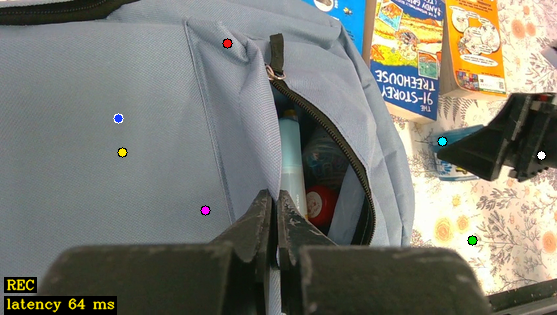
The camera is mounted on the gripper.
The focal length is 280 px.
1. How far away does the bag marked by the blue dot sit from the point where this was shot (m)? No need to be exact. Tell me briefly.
Maybe 0.20 m.
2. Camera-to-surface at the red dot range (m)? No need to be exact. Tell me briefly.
0.20 m.
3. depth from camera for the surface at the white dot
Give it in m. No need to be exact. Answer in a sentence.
That's 0.30 m.
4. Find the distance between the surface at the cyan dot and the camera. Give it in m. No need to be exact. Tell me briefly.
Maybe 0.42 m.
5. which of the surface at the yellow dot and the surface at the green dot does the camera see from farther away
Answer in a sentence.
It would be the surface at the green dot.
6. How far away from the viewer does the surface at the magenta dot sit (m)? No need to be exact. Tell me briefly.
Roughly 0.21 m from the viewpoint.
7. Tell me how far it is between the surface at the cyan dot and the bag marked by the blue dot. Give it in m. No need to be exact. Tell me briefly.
0.42 m
